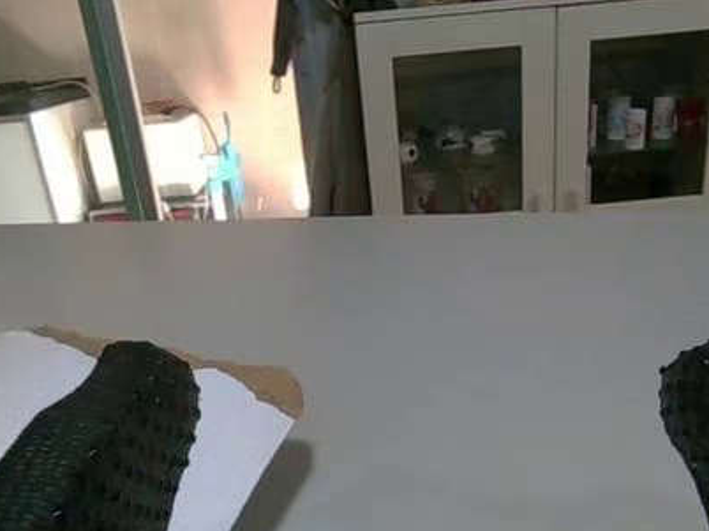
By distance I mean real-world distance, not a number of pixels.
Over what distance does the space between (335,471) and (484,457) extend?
0.058 metres

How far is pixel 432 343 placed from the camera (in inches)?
14.62

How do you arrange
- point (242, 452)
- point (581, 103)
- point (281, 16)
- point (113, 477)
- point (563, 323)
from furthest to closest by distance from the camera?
point (281, 16)
point (581, 103)
point (563, 323)
point (242, 452)
point (113, 477)

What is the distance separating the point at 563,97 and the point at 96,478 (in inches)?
47.28

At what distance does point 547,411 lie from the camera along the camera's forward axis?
0.969 feet

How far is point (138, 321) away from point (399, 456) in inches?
9.08

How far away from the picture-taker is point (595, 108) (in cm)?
121.1

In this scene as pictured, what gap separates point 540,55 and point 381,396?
3.152 ft

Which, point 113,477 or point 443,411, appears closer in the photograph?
point 113,477

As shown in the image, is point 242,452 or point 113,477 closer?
point 113,477

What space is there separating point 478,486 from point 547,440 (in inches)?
1.59

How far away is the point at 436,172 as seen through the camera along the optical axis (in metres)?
1.276

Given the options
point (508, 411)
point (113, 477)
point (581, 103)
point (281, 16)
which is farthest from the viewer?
point (281, 16)

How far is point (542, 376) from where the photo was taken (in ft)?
1.069

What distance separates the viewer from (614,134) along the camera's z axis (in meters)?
1.235

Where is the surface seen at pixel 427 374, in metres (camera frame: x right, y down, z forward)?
(0.036, 0.053, 0.340)

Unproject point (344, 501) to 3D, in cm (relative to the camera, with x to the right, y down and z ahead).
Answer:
(-0.4, 8.6, 25.3)

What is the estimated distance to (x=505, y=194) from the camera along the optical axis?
4.159 feet

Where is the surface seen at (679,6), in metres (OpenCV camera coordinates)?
(0.504, -0.400, 1.096)

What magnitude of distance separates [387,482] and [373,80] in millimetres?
1004

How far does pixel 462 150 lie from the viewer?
126.3 centimetres

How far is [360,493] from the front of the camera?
0.257 meters

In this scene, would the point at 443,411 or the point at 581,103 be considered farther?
the point at 581,103
